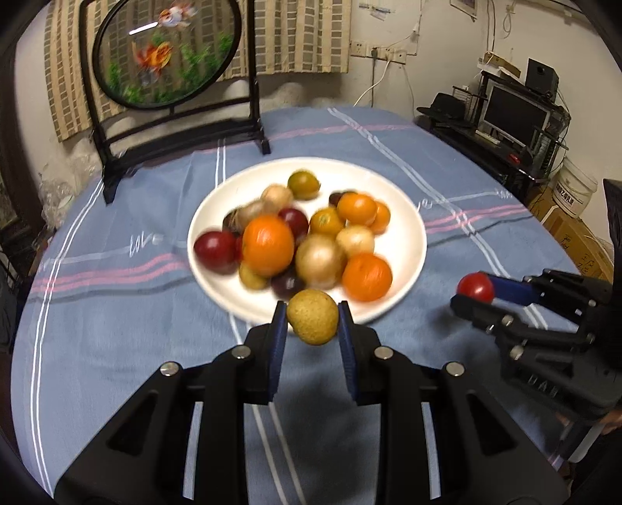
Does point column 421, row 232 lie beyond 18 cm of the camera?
Yes
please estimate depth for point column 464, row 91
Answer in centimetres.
94.9 cm
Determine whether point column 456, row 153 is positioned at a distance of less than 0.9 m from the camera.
Yes
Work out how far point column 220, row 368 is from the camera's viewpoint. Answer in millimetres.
67 mm
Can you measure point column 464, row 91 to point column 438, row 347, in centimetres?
147.7 cm
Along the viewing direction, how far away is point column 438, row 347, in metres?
0.179 m
